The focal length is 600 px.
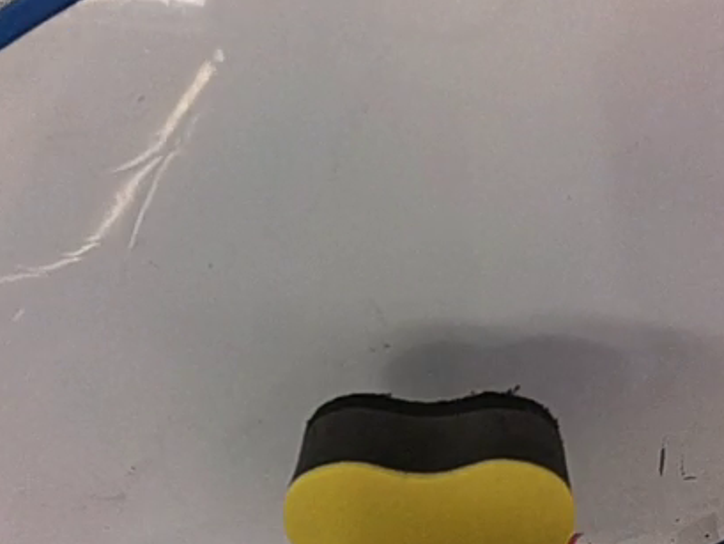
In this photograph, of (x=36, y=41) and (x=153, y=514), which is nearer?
(x=36, y=41)

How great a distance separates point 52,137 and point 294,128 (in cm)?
3.9

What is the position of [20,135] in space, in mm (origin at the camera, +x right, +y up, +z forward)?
(-54, 21, 84)

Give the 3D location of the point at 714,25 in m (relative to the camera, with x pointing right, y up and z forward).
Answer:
(0.058, 0.042, 0.083)

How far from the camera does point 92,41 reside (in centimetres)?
7.8

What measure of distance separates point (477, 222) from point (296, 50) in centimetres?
4.1

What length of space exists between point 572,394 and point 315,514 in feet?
0.229

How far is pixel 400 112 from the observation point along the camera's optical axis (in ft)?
0.292

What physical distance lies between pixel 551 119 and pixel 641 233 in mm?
30

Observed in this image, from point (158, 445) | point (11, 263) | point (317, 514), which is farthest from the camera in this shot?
point (158, 445)

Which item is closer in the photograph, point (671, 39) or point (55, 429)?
point (671, 39)

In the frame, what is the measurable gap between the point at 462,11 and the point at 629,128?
0.115 ft

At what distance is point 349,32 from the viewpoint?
8.2 cm

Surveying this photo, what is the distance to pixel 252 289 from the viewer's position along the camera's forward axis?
101 mm

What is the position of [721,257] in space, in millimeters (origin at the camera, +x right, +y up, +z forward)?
(72, 3, 107)

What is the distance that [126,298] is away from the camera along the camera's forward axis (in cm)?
10.0

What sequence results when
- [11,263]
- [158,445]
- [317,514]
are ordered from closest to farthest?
1. [317,514]
2. [11,263]
3. [158,445]

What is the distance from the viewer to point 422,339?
11.0cm

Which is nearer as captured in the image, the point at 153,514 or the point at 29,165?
the point at 29,165

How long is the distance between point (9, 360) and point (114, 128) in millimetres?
53

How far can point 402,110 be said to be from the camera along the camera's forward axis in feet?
0.292

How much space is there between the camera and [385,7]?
0.080m

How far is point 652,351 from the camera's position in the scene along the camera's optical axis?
11.7 centimetres
